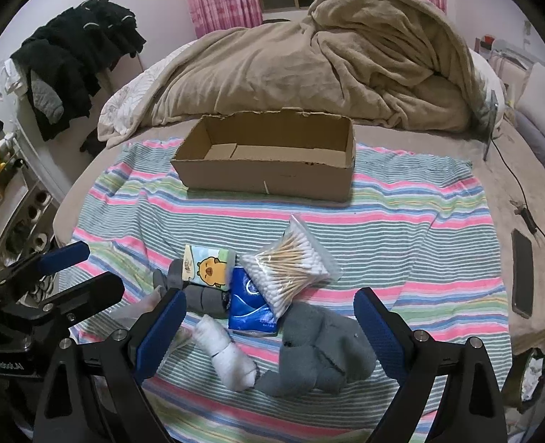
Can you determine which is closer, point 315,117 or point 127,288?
point 127,288

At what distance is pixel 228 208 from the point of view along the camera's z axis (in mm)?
309

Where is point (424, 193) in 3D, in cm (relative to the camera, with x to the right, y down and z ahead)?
(23.7, -4.5, 28.3)

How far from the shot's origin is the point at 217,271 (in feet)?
0.771

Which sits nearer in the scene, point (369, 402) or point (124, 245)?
point (369, 402)

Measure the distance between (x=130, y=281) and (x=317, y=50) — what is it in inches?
24.34

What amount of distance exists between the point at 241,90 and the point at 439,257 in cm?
53.4

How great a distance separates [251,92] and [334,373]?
22.14 inches

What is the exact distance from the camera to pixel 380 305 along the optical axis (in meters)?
0.091

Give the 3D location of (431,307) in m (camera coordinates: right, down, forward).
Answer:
(0.180, 0.096, 0.186)

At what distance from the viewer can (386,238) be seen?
0.772 feet

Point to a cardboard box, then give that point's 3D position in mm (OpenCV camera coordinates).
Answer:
[269, 179], at (-4, -55, 281)

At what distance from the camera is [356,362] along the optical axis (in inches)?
5.93

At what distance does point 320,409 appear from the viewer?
0.162 meters

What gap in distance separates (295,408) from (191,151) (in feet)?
1.292

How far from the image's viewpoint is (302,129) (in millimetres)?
331

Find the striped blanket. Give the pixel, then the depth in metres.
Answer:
(416, 243), 0.221 metres

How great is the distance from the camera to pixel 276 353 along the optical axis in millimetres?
213

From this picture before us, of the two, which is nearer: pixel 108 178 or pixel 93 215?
pixel 93 215
